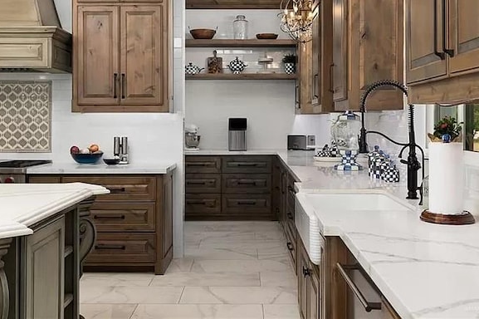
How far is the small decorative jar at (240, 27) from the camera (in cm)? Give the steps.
Opposite edges: (240, 14), (240, 39)
Physical size ~ 33.2 cm
Size in the image = 39 - 14 = 25 px
Focal length ~ 580 px
Depth = focal length * physical size / size in the image = 580 * 33.2 / 25 = 770.2 cm
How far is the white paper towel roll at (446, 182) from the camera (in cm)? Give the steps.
Opposite edges: (446, 142), (446, 214)
Physical size ~ 25.3 cm
Size in the image = 214 - 142 = 72 px
Depth = focal length * physical size / size in the image = 580 * 25.3 / 72 = 203.8 cm
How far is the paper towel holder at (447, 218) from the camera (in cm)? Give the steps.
Opposite edges: (419, 216), (474, 218)
Physical size ~ 19.4 cm
Size in the image = sqrt((474 - 419)**2 + (218 - 216)**2) = 55 px
Depth = focal length * physical size / size in the image = 580 * 19.4 / 55 = 204.6 cm
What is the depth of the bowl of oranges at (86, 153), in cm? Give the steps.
Opposite edges: (70, 155), (103, 153)
Physical size ~ 28.5 cm
Size in the image = sqrt((103 - 70)**2 + (155 - 153)**2) = 33 px
Depth = focal length * physical size / size in the image = 580 * 28.5 / 33 = 500.9 cm
